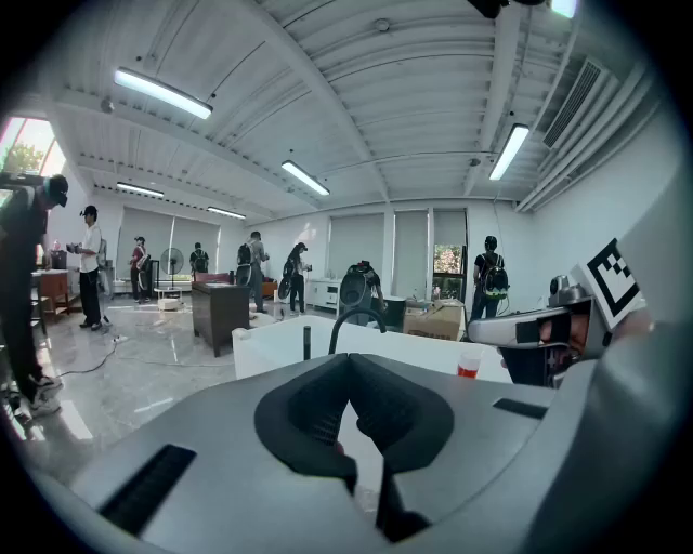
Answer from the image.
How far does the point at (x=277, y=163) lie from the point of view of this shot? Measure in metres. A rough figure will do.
about 3.52m
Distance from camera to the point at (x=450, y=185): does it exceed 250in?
no
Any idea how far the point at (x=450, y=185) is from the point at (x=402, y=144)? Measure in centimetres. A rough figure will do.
about 230cm
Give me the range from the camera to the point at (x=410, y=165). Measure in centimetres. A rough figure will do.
about 351cm
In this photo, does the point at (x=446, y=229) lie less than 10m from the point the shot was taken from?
yes
